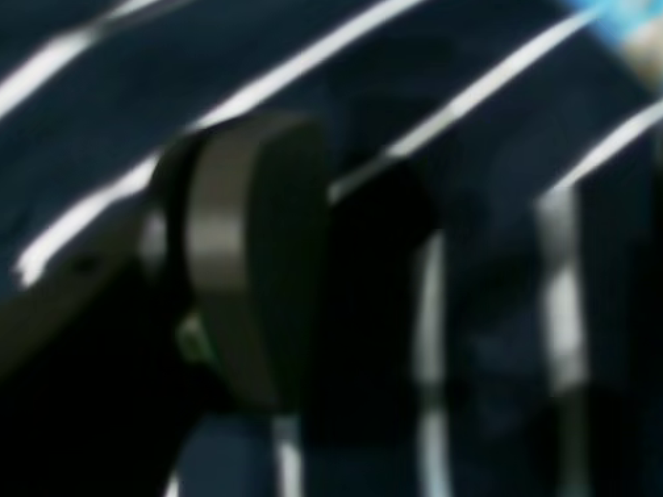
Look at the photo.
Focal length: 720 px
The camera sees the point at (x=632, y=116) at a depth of 13.3 cm.
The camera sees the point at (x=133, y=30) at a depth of 15.3 cm.
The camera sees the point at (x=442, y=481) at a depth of 13.6 cm.
